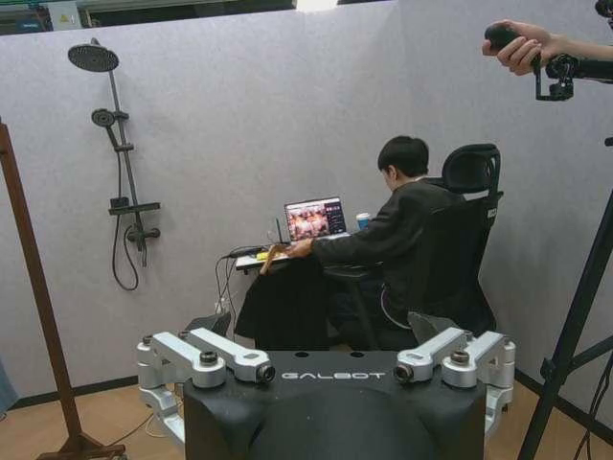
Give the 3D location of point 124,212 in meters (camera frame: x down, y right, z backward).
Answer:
(-0.120, -1.028, -2.163)

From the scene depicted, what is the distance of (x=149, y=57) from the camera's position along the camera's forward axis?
2.22 metres

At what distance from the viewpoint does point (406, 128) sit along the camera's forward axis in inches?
96.00

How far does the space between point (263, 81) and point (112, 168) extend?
1062 millimetres

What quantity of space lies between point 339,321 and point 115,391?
157.3 centimetres

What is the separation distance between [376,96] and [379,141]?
29.2 centimetres

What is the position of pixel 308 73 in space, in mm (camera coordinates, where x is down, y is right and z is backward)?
(-1006, 43, -2350)

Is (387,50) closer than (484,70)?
No

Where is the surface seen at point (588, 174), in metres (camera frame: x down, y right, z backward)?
(-0.198, 0.977, -1.263)

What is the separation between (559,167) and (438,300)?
66.9 centimetres

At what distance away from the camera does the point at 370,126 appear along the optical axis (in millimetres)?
2433

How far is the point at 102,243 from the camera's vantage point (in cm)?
227.9

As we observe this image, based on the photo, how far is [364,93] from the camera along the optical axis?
7.900ft

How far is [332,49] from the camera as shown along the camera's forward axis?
2355mm

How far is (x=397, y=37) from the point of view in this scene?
7.882 feet

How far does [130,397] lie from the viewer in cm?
223.7

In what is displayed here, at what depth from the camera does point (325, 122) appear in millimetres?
2392

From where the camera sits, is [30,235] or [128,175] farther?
[128,175]

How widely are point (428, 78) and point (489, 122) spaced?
0.63 m

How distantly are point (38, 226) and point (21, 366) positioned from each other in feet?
2.88

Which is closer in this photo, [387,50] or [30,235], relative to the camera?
[30,235]
